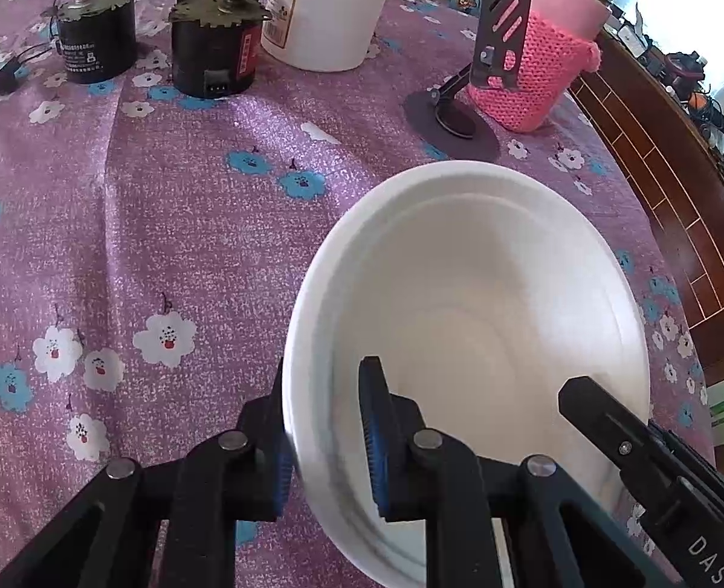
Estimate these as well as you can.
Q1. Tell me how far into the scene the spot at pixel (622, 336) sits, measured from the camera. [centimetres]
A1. Approximately 13.5 cm.

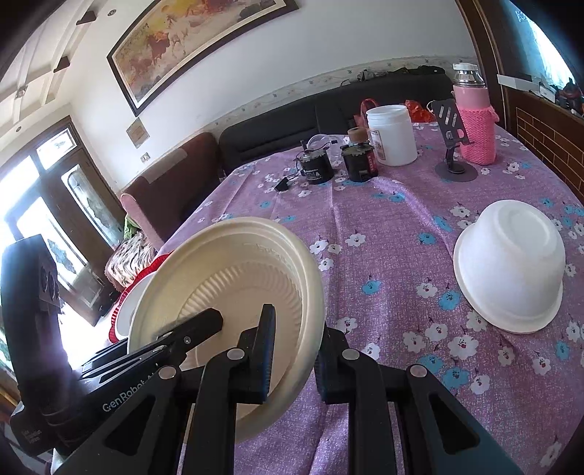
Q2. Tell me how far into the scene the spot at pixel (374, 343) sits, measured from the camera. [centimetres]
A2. Approximately 17.2 cm.

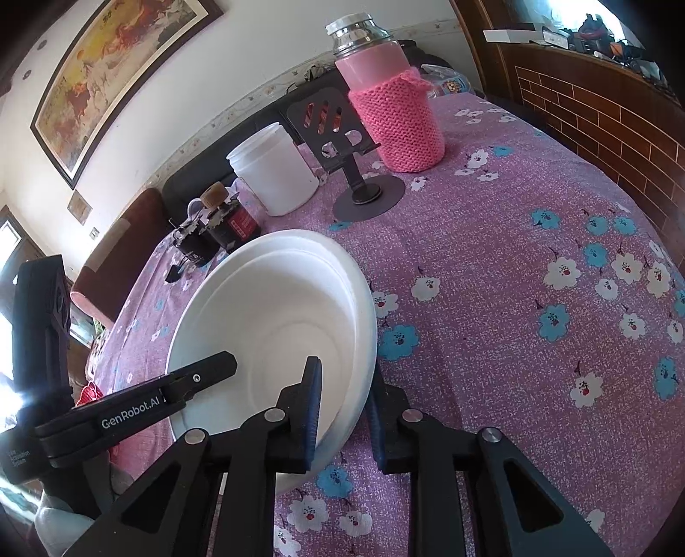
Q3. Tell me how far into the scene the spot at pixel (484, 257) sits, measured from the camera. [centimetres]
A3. Approximately 15.8 cm.

